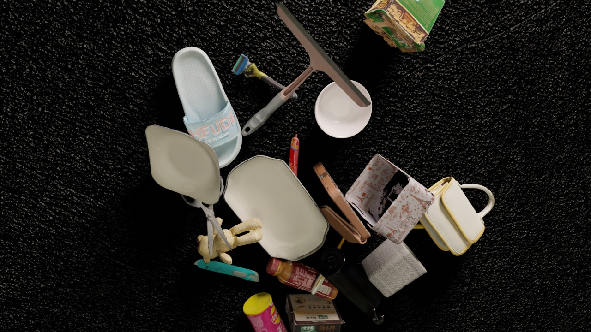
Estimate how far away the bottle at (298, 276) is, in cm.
98.9
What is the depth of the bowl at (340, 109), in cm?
87.7
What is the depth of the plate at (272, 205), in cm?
92.7
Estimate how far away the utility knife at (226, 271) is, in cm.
97.7
